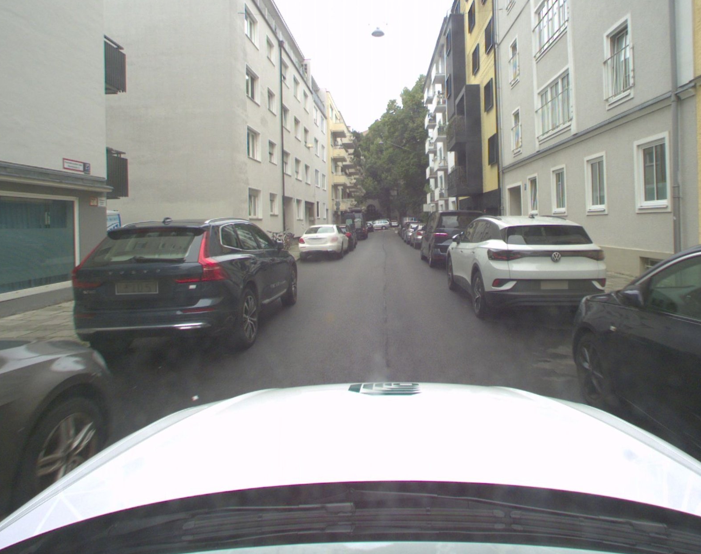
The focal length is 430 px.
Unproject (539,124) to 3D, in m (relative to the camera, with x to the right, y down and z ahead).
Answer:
(6.76, -5.34, 14.37)

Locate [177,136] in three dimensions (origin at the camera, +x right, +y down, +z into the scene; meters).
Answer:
(-7.17, -5.77, 17.73)

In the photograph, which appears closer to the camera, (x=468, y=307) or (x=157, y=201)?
(x=468, y=307)

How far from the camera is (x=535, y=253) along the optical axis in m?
5.94

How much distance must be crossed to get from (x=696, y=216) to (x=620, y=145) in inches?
116

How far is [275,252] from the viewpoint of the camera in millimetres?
7371

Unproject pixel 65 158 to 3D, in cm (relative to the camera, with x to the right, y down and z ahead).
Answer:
(-567, -236, 870)

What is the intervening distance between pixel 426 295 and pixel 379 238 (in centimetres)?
3081

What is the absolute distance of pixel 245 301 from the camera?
5.45 metres

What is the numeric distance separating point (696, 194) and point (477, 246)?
446 centimetres

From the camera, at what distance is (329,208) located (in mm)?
43919

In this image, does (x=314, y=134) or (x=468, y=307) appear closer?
(x=468, y=307)

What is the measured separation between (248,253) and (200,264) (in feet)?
4.17

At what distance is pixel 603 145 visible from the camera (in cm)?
1032

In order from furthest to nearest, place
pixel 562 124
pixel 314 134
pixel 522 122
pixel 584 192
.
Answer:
pixel 314 134
pixel 522 122
pixel 562 124
pixel 584 192

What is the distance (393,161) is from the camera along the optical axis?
55.0 metres

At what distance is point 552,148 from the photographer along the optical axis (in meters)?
13.3

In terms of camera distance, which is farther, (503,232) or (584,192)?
(584,192)

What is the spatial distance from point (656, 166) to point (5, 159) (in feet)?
40.2

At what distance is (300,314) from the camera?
24.7 ft

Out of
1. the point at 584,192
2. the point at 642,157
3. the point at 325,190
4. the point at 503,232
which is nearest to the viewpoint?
the point at 503,232

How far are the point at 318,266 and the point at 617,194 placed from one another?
9619mm

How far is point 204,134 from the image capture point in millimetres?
17621
